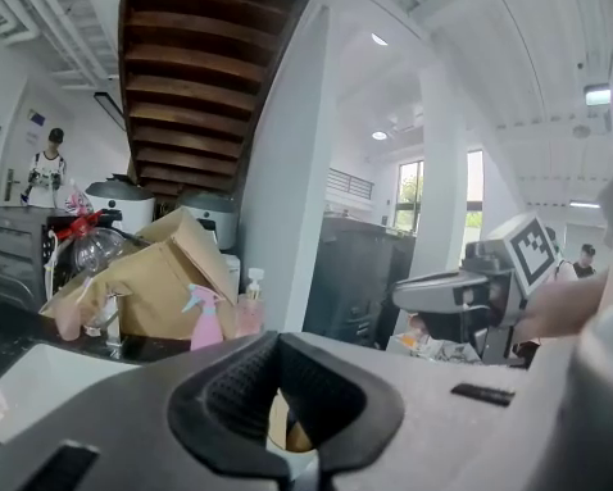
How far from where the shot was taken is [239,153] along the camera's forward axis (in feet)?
6.589

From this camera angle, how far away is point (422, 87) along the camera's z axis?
47.36 inches

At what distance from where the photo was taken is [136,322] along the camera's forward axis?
40.6cm

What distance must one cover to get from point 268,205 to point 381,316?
1124mm

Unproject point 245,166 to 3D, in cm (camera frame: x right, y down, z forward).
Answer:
(-86.2, -115.9, 257.1)

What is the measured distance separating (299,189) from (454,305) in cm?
84.2

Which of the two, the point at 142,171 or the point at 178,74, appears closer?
the point at 178,74

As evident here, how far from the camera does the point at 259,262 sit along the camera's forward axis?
142.7 cm

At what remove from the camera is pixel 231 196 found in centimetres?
256.4

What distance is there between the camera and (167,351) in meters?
0.406

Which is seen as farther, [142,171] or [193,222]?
[142,171]

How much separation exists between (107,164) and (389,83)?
420.5 cm

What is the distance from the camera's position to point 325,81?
31.95 inches

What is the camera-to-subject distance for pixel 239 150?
199.9 cm

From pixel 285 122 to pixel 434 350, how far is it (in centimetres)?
171.7

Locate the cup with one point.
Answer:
(290,424)

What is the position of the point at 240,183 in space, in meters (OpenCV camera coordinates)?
(-0.949, -0.904, 2.621)

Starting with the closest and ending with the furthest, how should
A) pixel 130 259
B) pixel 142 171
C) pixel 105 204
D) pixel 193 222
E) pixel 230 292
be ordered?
pixel 130 259, pixel 230 292, pixel 193 222, pixel 105 204, pixel 142 171
